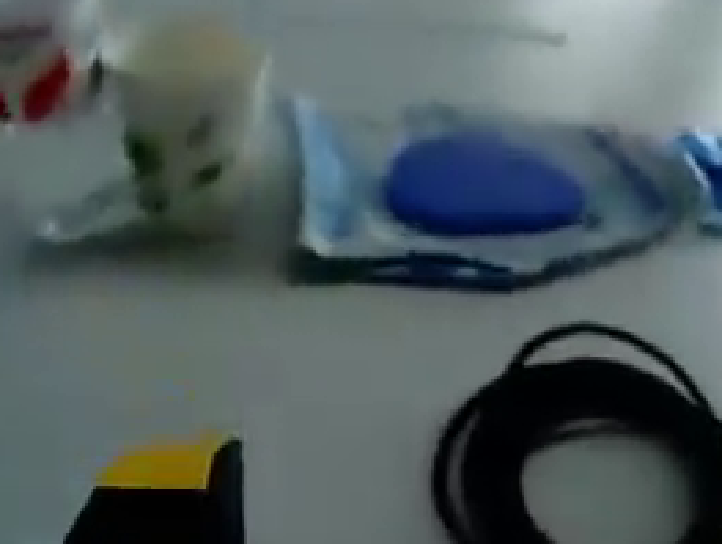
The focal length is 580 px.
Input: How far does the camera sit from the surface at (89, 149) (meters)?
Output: 0.296m
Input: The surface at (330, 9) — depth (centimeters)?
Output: 47.0cm
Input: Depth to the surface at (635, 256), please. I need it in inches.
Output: 11.1in
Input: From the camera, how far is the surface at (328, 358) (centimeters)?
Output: 22.3cm
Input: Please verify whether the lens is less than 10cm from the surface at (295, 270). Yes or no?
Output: no
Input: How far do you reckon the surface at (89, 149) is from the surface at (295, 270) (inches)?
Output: 5.7in
